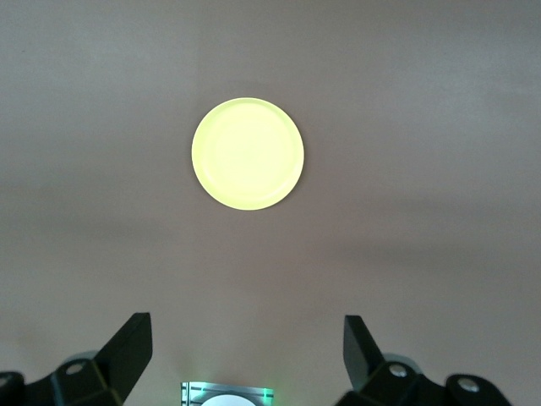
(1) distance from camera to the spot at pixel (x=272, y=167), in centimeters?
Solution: 55.9 cm
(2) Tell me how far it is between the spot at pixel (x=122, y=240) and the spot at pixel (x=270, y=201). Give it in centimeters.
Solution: 28.5 cm
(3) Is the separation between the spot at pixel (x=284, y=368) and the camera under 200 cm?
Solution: Yes
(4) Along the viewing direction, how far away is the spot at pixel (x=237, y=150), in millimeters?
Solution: 552 mm
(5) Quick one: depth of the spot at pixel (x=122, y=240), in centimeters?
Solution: 60.5 cm
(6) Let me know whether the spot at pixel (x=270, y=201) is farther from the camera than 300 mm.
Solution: Yes
